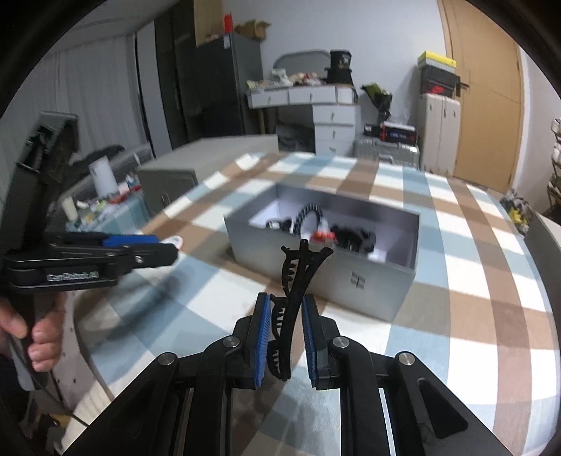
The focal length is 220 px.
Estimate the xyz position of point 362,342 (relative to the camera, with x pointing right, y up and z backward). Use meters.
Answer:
(0.063, -0.082, -0.159)

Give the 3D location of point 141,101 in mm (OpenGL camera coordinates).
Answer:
(-2017, 1980, -1996)

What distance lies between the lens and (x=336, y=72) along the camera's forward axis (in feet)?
4.10

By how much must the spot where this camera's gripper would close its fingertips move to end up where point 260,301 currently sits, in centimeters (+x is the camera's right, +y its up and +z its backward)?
(-1.5, 0.7, 2.1)

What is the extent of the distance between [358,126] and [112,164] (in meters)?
2.01

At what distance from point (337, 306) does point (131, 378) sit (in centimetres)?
20.9

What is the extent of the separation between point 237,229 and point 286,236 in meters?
0.06

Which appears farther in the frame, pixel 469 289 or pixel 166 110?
pixel 166 110

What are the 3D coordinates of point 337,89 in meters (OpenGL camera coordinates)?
(0.381, 1.167, -1.299)

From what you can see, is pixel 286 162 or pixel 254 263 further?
pixel 286 162

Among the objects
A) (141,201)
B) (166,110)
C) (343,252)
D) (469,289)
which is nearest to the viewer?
(343,252)

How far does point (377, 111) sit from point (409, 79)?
48.7 centimetres

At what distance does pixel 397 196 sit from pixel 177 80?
2.69 metres

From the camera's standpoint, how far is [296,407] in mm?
121

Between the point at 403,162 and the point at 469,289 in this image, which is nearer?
the point at 469,289

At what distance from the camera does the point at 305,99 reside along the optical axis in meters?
1.43

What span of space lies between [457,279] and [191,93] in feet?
8.67

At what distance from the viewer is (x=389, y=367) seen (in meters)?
0.07

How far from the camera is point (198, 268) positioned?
0.810ft

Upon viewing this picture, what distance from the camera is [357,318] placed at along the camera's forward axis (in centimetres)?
17.8

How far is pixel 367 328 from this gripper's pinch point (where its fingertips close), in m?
0.09

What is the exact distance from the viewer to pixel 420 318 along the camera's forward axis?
166 mm

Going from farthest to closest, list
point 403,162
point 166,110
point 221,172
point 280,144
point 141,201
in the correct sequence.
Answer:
1. point 166,110
2. point 280,144
3. point 403,162
4. point 141,201
5. point 221,172

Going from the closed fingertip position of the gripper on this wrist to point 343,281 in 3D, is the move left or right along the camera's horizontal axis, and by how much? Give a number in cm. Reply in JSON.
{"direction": "right", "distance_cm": 4.5}

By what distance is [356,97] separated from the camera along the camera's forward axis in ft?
4.72

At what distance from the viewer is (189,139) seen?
2.21 m

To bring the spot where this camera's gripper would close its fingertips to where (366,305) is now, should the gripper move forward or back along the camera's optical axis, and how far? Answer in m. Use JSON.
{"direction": "forward", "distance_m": 0.043}
